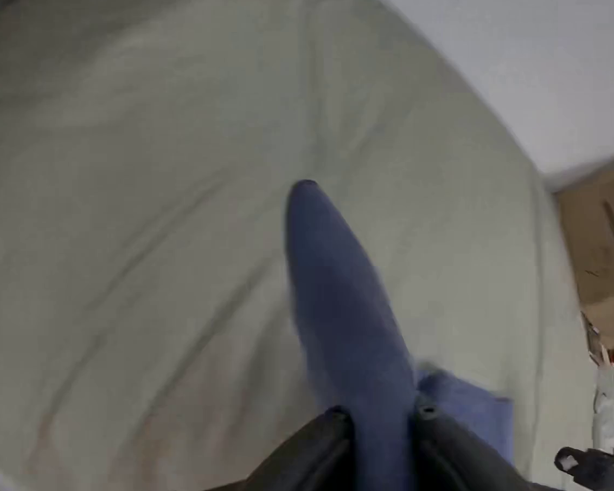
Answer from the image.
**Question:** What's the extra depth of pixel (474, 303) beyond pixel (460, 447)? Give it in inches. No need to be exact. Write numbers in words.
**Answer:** Fourteen inches.

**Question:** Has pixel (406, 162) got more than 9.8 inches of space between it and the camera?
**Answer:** Yep.

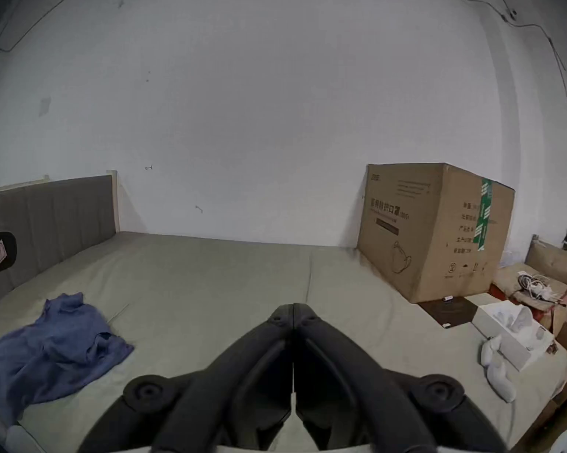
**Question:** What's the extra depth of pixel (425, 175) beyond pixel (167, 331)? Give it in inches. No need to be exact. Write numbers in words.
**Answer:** Seven inches.

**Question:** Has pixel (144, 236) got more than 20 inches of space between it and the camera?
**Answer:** Yep.

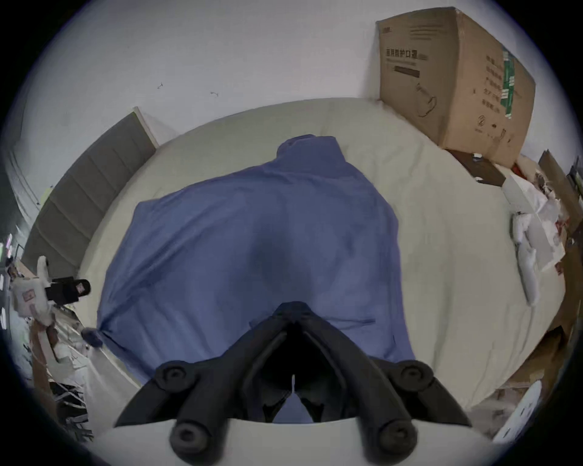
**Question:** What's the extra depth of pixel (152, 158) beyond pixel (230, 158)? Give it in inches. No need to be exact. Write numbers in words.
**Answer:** Twelve inches.

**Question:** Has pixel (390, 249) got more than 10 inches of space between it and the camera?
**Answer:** Nope.

